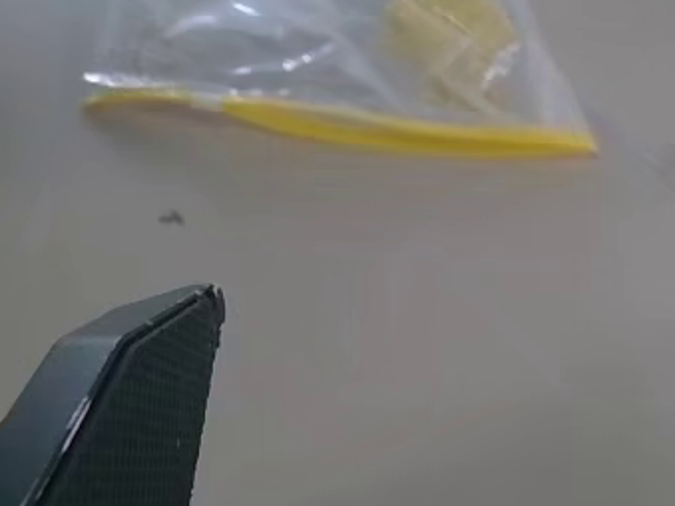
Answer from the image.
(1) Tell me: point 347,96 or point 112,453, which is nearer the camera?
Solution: Point 112,453.
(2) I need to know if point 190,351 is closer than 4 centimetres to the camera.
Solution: Nope.
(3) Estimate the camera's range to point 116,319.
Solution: 8.6 centimetres.
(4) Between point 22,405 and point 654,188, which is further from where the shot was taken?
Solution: Point 654,188.
